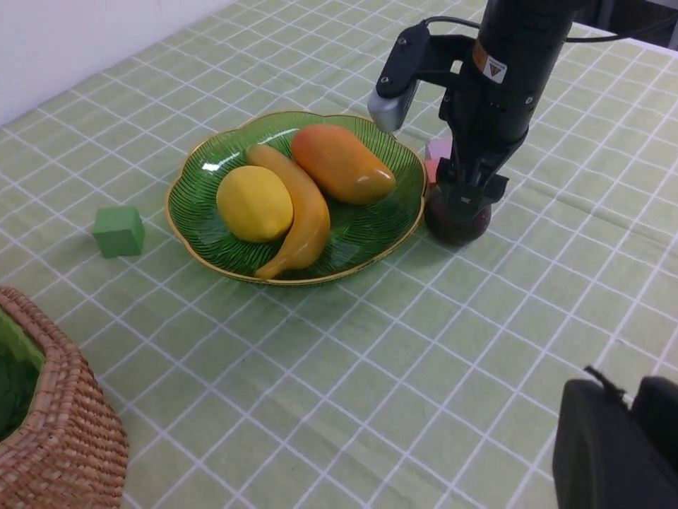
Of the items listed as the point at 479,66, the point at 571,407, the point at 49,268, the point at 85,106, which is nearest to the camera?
the point at 571,407

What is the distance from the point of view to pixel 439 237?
614 millimetres

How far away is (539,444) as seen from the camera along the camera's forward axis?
1.562ft

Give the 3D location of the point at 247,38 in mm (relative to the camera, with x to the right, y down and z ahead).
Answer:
(-129, -307, 922)

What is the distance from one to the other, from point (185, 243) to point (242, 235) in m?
0.05

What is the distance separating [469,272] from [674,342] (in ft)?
0.61

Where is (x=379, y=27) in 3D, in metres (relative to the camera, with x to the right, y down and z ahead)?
(0.059, -0.325, 0.919)

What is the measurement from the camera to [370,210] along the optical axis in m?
0.63

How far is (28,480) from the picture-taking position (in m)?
0.36

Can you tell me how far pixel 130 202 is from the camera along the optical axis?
68.4cm

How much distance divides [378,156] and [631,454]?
0.59 meters

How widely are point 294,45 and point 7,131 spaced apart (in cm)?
38.0

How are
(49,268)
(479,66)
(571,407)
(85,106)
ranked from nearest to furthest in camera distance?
(571,407), (479,66), (49,268), (85,106)

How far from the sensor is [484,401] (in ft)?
1.66

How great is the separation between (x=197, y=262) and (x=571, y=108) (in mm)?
474

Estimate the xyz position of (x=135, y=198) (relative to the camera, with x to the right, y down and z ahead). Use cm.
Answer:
(-21.4, -5.9, 68.9)

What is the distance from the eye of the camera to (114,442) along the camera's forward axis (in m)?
0.44

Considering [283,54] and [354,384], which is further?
[283,54]

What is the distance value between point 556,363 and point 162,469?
0.32m

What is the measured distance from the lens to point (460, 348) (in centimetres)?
54.1

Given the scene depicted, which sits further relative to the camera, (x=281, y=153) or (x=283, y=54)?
(x=283, y=54)

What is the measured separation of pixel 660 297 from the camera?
22.22 inches

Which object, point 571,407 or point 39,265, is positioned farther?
point 39,265
